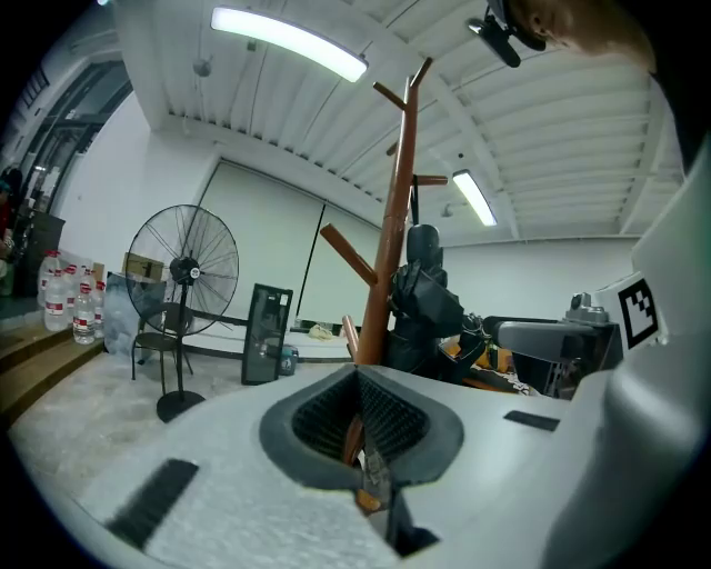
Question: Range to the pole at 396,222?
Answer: about 20.7 centimetres

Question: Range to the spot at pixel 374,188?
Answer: about 251.6 centimetres

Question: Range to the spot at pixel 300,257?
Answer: about 244.4 centimetres

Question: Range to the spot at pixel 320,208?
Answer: about 257.8 centimetres

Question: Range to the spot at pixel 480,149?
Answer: about 116.4 centimetres

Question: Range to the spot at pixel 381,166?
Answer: about 198.4 centimetres

